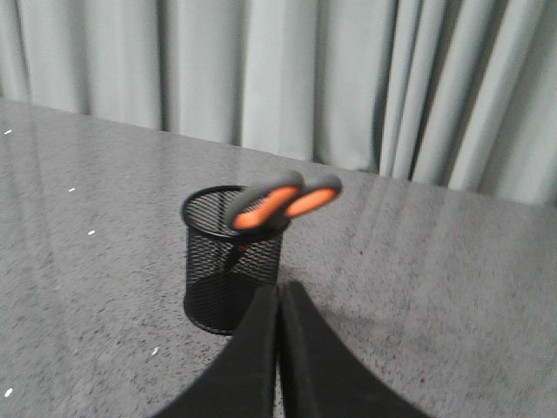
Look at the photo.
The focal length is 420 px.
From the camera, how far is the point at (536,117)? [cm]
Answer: 67.0
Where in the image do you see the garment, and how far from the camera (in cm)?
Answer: not in view
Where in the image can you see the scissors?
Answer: (280,202)
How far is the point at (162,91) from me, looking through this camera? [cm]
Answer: 76.7
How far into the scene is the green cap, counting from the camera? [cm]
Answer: can't see any green cap
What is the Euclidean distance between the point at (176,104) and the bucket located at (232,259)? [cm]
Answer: 52.1
